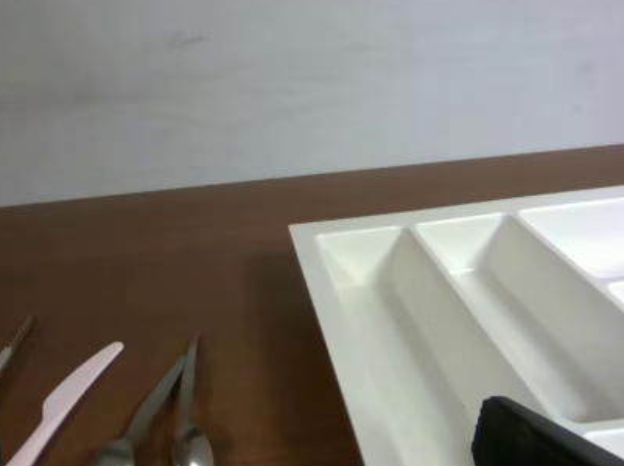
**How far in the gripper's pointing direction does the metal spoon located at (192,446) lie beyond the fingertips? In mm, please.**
137mm.

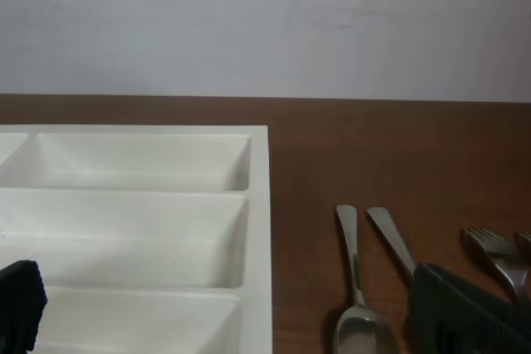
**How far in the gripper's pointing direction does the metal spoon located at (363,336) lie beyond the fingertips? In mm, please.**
109mm.

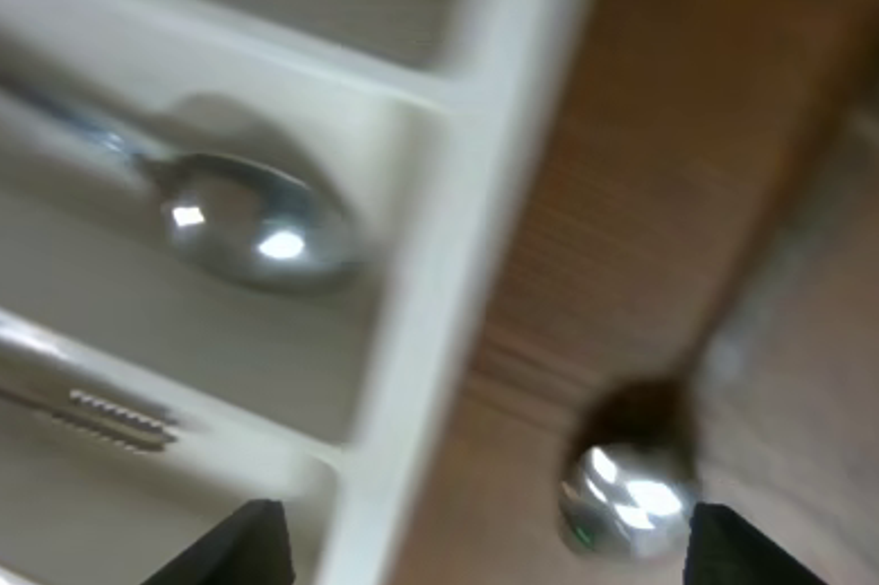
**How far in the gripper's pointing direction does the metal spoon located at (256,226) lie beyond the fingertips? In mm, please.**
143mm.

